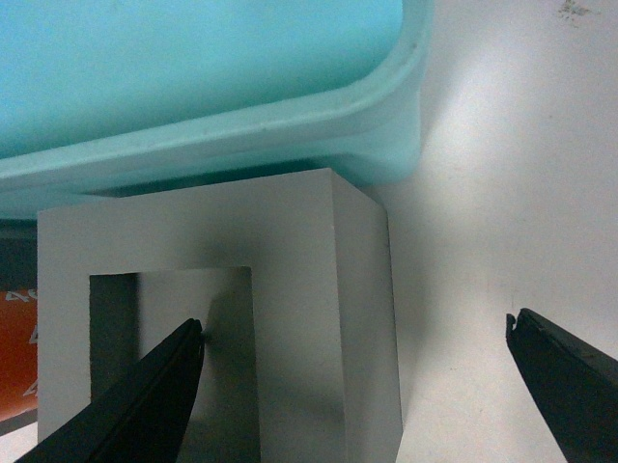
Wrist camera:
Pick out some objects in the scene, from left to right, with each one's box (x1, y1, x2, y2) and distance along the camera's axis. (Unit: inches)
- light blue plastic tray: [0, 0, 433, 219], 8.3 in
- orange measuring object: [0, 289, 38, 422], 5.1 in
- gray square block: [39, 169, 402, 463], 3.3 in

